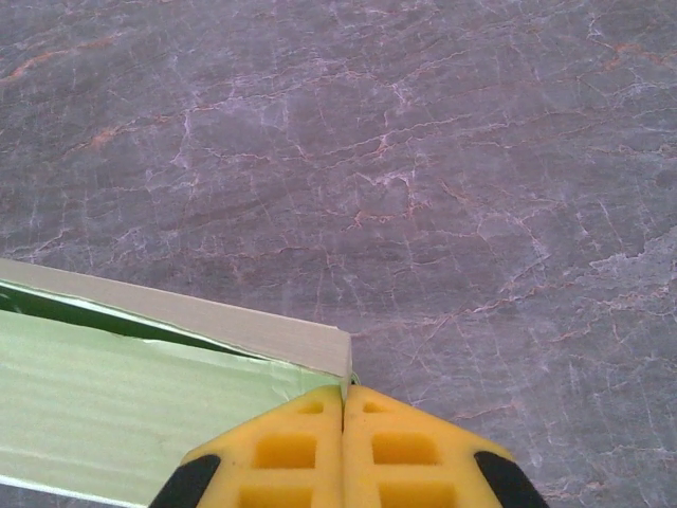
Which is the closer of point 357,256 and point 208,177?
point 357,256

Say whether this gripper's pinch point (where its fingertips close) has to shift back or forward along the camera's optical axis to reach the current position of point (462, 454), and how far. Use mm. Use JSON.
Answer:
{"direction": "back", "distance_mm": 30}

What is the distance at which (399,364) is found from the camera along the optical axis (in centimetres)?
20.8

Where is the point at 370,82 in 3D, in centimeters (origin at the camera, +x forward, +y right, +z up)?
(28.4, 1.9, 11.6)

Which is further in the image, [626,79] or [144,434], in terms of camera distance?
[626,79]

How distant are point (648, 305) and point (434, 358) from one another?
11.3cm

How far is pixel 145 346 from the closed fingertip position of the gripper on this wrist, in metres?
0.060

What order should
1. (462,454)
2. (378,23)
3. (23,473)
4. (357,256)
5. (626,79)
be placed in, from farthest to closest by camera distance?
(378,23) > (626,79) > (357,256) > (23,473) > (462,454)

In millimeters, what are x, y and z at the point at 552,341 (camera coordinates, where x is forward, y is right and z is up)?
(205, 105, -45)

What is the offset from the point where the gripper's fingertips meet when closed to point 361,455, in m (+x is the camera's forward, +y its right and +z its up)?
(-0.029, 0.003, 0.003)

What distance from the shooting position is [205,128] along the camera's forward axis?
28.2 centimetres

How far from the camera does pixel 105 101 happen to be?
0.302m

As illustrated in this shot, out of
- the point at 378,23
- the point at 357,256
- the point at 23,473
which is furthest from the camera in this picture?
the point at 378,23

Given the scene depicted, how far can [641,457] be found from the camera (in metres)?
0.182

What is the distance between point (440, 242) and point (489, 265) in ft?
0.094

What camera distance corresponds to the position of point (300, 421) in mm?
74

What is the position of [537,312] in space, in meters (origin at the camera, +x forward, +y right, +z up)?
(0.212, 0.100, -0.032)

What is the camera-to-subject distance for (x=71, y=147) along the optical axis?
287mm

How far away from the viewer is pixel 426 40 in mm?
295

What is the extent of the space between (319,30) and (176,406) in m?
0.289

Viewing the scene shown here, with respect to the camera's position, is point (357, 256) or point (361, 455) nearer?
point (361, 455)

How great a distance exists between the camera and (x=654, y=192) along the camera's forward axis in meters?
0.232

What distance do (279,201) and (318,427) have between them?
193mm

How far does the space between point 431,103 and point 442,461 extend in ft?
0.819

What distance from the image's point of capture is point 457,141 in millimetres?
258

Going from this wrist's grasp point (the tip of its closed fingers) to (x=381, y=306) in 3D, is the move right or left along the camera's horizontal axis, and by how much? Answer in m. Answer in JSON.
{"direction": "right", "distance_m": 0.020}
